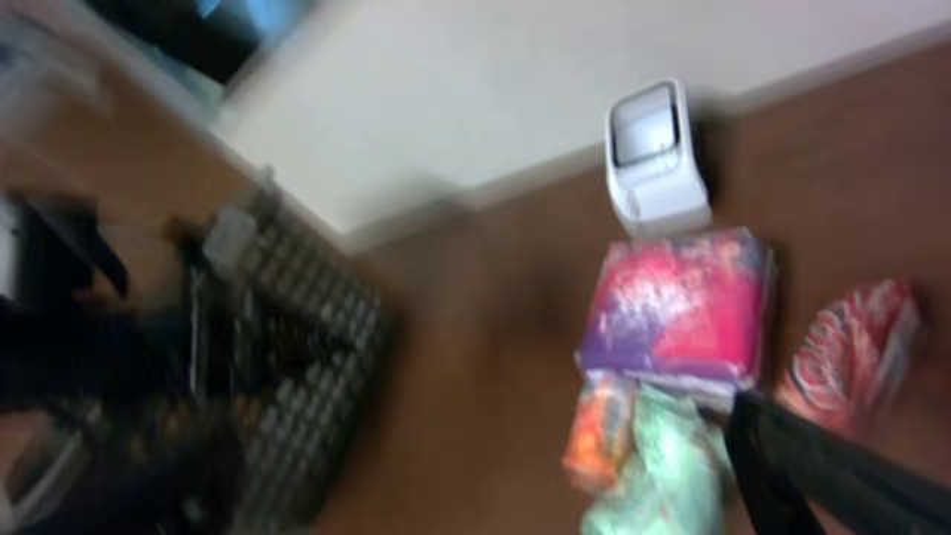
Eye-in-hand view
My fingers vs the snack wrapper seen at [678, 309]: how far apart, left to right?
A. 15 centimeters right B. 15 centimeters left
A.
What is the Euclidean distance from the gripper fingertips to the green packet?
A. 8 centimeters B. 18 centimeters C. 27 centimeters D. 12 centimeters
C.
Compared with the jaws, is the red wrapper seen at [843, 378] on the left or the right?
A. right B. left
A.
Range to the red wrapper seen at [843, 378]?
A. 10 centimeters B. 6 centimeters C. 29 centimeters D. 17 centimeters
C.
Robot self-check: advance 60 centimeters in gripper direction; still short of the snack wrapper seen at [678, 309]?
A. Yes B. No
B.
